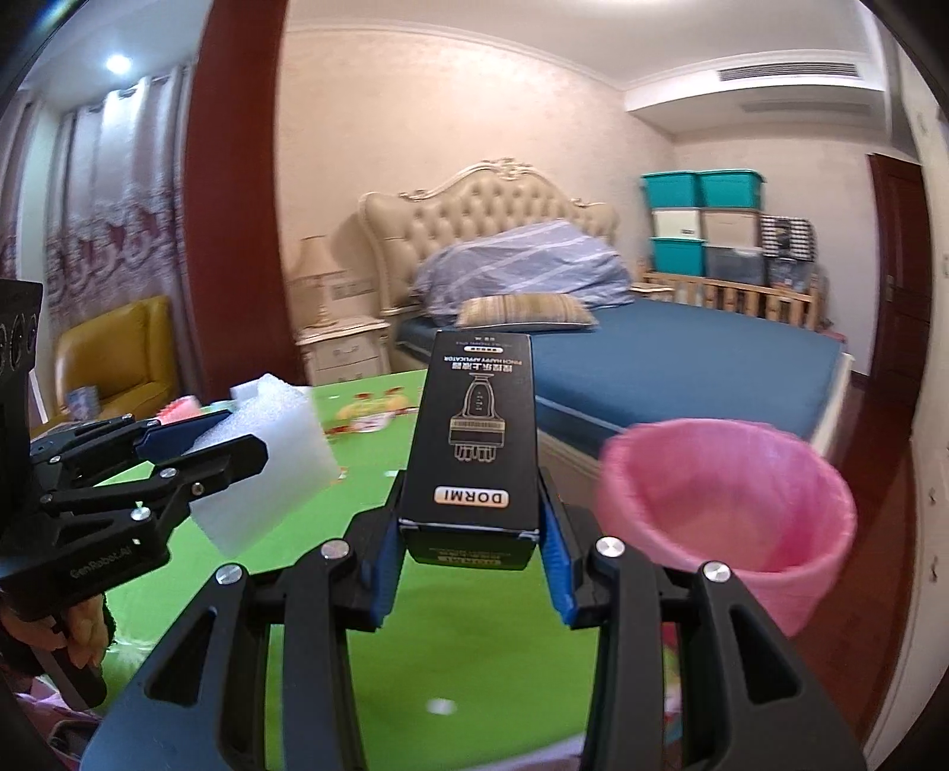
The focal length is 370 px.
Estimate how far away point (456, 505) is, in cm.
9.8
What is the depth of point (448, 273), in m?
1.727
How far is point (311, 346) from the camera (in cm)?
164.3
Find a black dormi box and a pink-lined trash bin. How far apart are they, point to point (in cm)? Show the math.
Black dormi box: at (469, 509), depth ≈ 9.7 cm
Pink-lined trash bin: at (746, 496), depth ≈ 30.6 cm
Offset across the image ≈ 31.0 cm
Depth offset = 30.6 − 9.7 = 20.9 cm
Straight-line distance = √(offset across the image² + depth offset²) = √(31.0² + 20.9²) = 37.4 cm
